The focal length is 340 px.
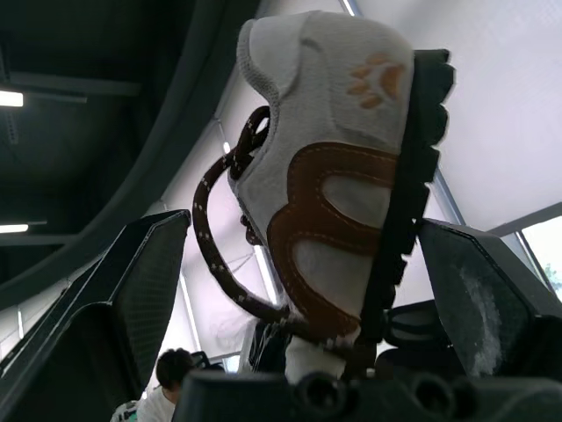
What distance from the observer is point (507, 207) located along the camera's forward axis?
0.94 meters

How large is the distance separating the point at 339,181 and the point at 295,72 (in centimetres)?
3.4

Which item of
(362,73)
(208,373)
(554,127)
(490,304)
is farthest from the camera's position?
(554,127)

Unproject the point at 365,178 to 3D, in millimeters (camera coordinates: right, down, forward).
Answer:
(25, -9, 100)

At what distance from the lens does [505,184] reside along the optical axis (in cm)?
93.7

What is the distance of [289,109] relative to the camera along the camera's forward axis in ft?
0.33

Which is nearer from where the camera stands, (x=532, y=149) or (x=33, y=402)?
(x=33, y=402)

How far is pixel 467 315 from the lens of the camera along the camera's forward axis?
0.255 feet

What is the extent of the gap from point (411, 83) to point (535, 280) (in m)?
0.06

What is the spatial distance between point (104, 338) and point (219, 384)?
3.1 centimetres

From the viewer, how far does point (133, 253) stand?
7.3cm

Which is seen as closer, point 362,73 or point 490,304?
point 490,304

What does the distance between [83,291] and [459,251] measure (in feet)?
0.27

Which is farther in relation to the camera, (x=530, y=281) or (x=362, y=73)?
(x=362, y=73)

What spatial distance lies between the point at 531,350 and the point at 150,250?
0.08m

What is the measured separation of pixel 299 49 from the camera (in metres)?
0.10

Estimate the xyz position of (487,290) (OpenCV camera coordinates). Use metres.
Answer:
(0.044, 0.018, 0.071)

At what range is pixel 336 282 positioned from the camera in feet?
0.34

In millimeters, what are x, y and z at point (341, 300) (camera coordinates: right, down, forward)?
(19, 28, 104)

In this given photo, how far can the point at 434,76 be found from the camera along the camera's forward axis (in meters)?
0.10

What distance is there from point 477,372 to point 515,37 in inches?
43.83

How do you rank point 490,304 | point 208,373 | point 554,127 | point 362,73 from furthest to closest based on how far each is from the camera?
point 554,127, point 362,73, point 490,304, point 208,373

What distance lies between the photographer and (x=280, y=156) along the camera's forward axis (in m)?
0.10
